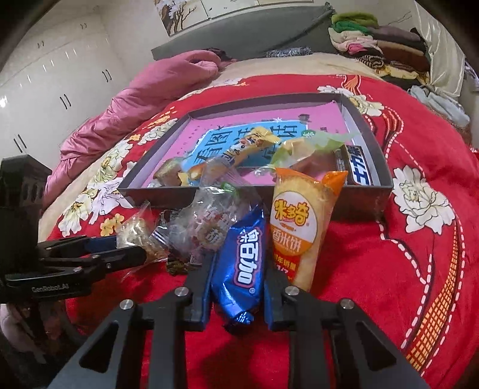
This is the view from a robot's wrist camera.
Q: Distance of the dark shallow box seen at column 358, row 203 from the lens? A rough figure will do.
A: Roughly 12 cm from the viewpoint.
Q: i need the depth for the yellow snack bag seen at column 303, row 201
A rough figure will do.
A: Its depth is about 9 cm.
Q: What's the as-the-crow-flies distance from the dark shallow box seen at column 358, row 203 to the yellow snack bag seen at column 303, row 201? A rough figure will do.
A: Estimated: 6 cm.
